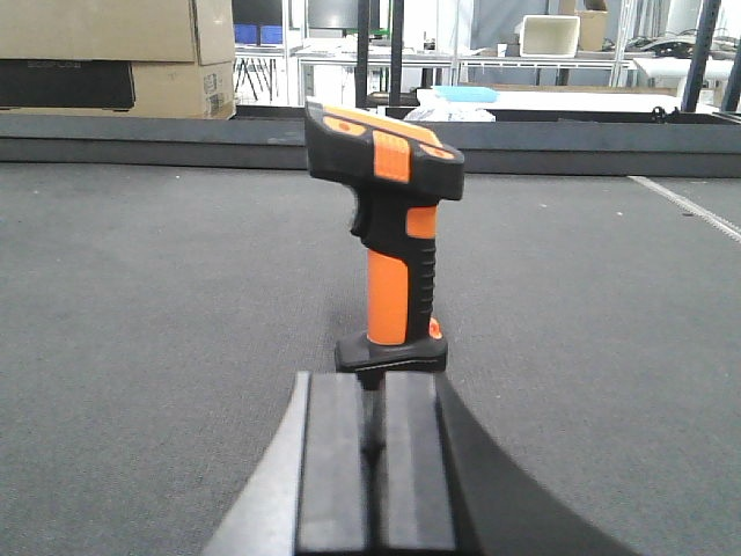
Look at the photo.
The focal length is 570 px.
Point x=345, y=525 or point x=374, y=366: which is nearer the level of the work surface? point x=374, y=366
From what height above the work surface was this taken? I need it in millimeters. around 234 mm
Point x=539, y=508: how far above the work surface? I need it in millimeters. around 173 mm
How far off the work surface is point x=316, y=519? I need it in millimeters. around 171 mm
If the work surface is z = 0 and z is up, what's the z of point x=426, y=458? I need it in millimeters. around 169 mm
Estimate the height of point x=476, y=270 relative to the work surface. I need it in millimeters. around 0 mm
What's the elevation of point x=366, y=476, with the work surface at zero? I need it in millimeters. around 170 mm
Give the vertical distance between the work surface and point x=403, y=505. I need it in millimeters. around 170 mm
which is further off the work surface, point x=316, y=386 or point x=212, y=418 point x=316, y=386
